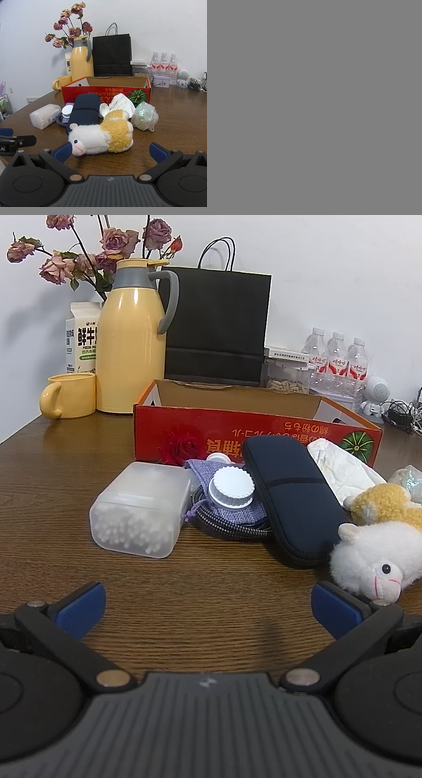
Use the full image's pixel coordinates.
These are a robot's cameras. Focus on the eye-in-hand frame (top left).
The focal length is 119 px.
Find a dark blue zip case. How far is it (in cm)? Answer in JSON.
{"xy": [85, 110], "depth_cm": 28.4}
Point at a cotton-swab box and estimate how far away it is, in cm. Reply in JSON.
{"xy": [45, 115], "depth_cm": 28.9}
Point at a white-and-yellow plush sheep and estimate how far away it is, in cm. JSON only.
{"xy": [103, 135], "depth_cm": 19.0}
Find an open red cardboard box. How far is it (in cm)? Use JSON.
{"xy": [106, 94], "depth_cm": 39.4}
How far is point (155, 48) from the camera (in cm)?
68.6
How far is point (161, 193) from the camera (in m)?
0.04
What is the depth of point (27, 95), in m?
1.17
